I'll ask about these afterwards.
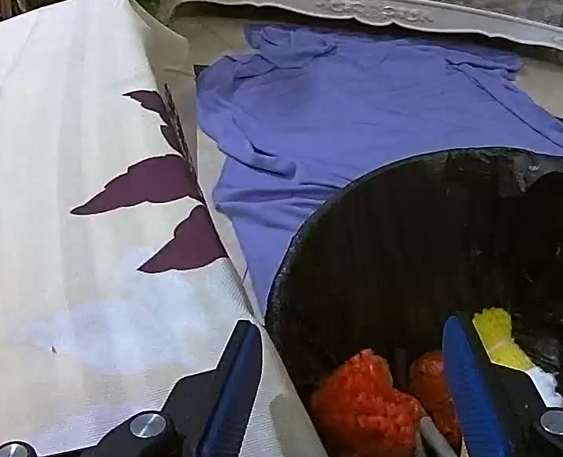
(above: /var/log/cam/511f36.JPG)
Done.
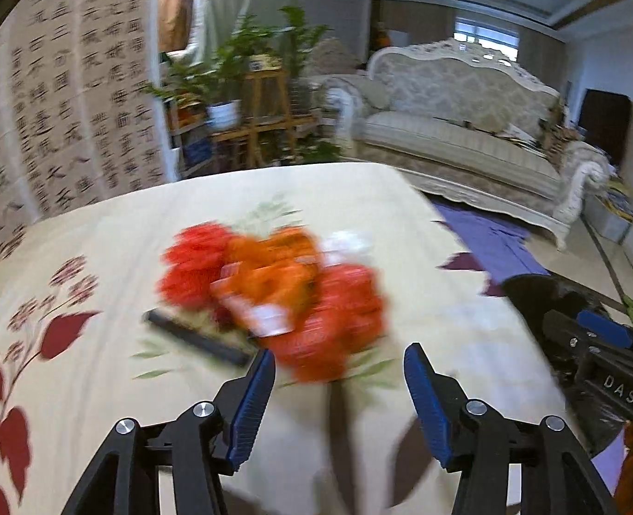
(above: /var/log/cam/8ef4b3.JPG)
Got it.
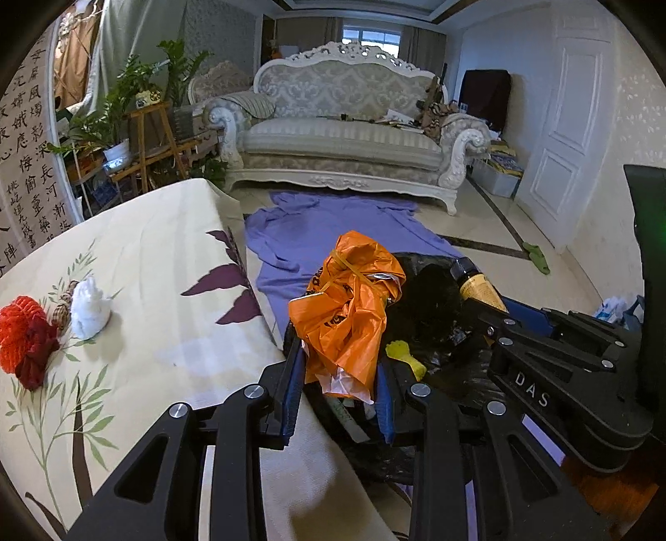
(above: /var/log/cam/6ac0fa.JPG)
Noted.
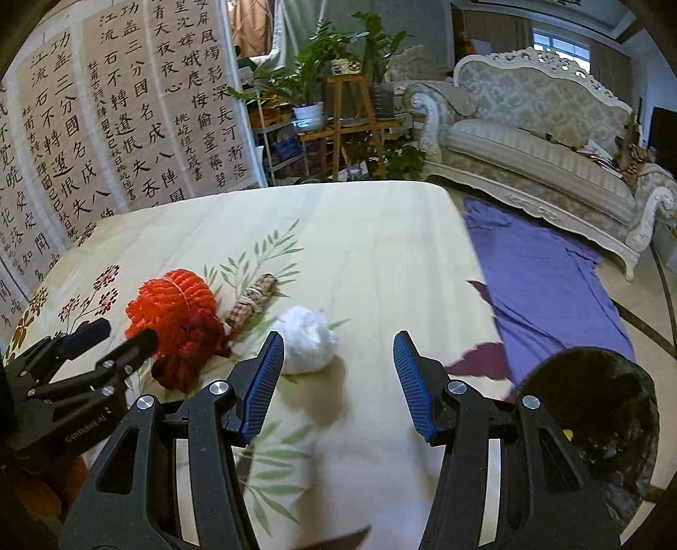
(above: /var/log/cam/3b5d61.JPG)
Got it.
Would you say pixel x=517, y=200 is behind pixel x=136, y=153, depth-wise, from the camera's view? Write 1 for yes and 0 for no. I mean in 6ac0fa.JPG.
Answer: 1
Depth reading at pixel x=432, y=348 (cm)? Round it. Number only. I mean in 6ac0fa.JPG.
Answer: 37
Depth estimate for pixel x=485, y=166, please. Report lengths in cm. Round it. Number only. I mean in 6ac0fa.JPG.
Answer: 211
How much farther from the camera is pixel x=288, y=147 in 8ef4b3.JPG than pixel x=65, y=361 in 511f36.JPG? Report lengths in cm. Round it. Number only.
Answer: 136
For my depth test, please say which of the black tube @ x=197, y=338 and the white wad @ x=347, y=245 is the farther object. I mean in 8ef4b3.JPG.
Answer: white wad
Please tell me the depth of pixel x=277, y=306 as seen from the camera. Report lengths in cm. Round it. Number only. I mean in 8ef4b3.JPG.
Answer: 15
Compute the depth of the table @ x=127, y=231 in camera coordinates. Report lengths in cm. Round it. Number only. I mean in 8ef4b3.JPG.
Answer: 31
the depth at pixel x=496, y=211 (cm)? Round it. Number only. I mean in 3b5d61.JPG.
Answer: 134
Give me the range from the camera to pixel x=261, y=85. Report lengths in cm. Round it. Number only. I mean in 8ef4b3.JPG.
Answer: 120
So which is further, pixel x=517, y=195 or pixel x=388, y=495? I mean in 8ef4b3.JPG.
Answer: pixel x=517, y=195
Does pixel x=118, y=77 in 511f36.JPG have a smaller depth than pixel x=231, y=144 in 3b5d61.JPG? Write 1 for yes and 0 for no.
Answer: 1
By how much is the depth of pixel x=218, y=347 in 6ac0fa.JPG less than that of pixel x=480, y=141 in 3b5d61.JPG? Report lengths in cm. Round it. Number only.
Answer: 104
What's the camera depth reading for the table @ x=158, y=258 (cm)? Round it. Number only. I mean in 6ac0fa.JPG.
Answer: 20
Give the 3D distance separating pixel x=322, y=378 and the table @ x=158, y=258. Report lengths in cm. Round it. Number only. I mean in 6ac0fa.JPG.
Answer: 19
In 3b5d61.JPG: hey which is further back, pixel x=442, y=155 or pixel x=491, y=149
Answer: pixel x=442, y=155
